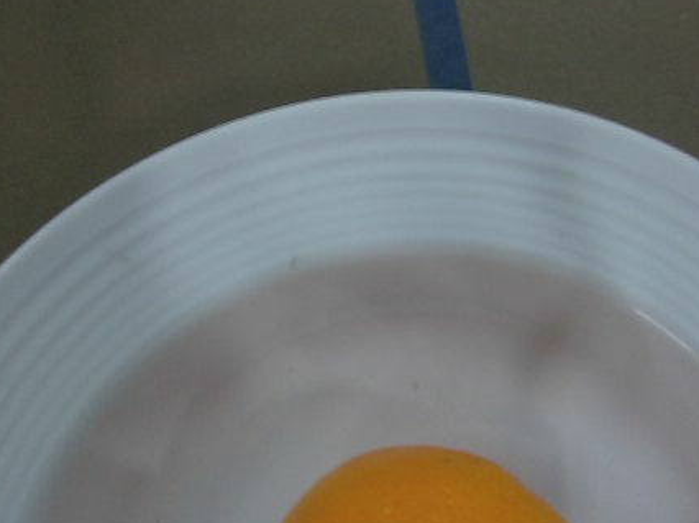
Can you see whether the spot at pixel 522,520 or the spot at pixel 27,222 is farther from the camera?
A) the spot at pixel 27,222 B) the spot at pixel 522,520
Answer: A) the spot at pixel 27,222
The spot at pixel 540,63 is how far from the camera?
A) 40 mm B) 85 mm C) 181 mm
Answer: C) 181 mm
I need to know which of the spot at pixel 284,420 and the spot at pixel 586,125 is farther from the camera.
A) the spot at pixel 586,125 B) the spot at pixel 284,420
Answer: B) the spot at pixel 284,420
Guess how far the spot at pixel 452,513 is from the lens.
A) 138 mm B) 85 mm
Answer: A) 138 mm
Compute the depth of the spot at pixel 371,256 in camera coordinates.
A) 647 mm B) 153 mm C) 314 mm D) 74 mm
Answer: B) 153 mm
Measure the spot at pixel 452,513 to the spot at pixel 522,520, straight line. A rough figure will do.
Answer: 14 mm
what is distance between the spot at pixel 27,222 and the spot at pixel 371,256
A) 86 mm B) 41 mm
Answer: A) 86 mm
